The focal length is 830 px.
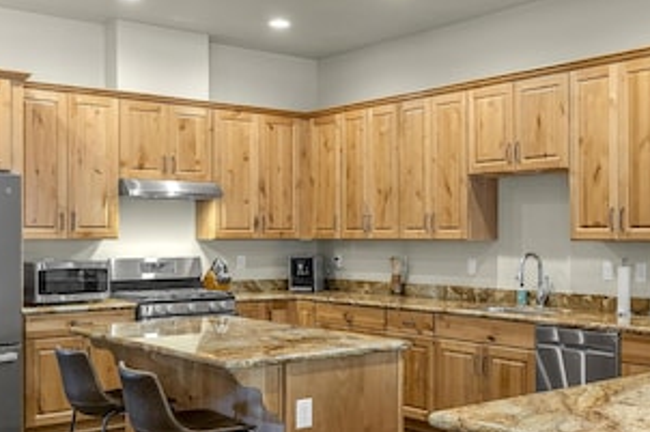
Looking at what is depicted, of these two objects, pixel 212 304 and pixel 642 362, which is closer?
pixel 642 362

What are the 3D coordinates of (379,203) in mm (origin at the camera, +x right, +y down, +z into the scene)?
(448, -102, 6684)

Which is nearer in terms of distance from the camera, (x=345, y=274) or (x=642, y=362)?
(x=642, y=362)

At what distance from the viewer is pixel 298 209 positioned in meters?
7.47

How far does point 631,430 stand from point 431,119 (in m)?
4.48

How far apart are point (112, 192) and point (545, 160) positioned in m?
3.26

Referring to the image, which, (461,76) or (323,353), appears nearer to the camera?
(323,353)

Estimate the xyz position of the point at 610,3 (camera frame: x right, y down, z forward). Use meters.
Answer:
(1.86, -1.39, 5.26)

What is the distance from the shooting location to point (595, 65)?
4.93 metres

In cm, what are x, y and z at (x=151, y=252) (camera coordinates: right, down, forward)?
(-137, 30, 702)

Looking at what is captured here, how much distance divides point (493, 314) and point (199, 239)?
2.97 m

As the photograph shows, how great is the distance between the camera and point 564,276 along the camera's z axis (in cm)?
550

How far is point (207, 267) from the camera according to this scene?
728 cm

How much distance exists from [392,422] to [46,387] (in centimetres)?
299

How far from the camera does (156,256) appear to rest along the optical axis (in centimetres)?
703

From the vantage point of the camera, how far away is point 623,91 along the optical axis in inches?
188

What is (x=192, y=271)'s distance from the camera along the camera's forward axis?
23.4 ft

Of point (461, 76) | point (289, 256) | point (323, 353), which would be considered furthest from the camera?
point (289, 256)

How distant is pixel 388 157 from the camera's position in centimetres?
659

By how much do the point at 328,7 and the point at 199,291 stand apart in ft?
8.01

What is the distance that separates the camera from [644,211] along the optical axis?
15.2ft

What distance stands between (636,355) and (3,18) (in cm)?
505

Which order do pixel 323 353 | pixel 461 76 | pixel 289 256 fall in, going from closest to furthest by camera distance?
pixel 323 353 → pixel 461 76 → pixel 289 256
